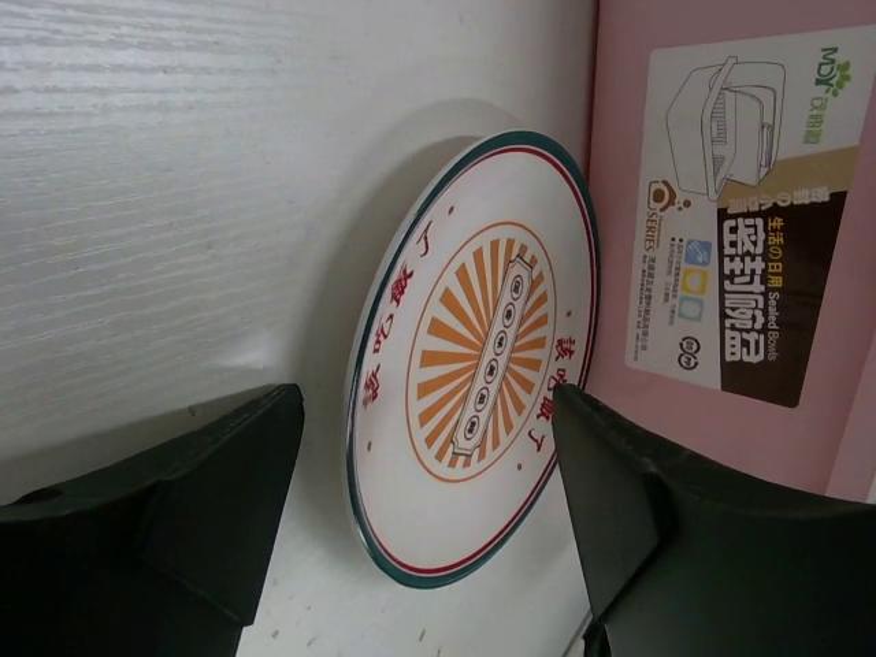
gap between jaw tips and the printed label near (739, 221)? roughly 165 millimeters
